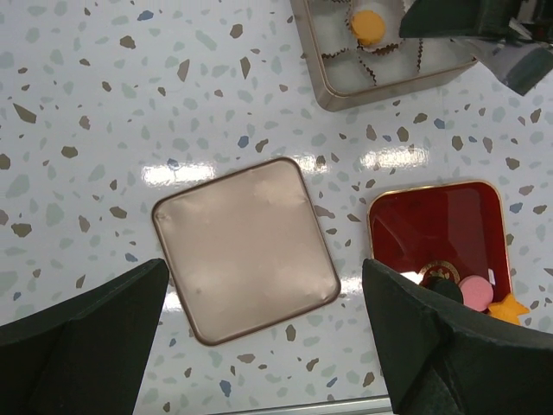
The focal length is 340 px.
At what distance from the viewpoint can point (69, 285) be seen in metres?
0.395

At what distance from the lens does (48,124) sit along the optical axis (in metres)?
0.394

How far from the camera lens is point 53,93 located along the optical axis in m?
0.394

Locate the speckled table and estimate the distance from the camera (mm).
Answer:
(79, 104), 395 mm

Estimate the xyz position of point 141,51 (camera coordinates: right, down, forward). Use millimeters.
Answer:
(-168, -190, 399)

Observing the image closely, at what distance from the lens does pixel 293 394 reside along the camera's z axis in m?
0.410

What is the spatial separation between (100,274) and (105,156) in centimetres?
14.0

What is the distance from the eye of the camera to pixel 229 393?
0.406 m

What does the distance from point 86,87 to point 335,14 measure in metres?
0.309

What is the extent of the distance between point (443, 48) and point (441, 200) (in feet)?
0.604

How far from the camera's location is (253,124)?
40.7 centimetres

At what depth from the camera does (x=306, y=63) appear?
0.410 m

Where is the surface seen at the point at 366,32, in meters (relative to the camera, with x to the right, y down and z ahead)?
(0.099, -0.208, 0.392)

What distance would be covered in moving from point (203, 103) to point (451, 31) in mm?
287

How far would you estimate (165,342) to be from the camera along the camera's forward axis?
0.401 metres
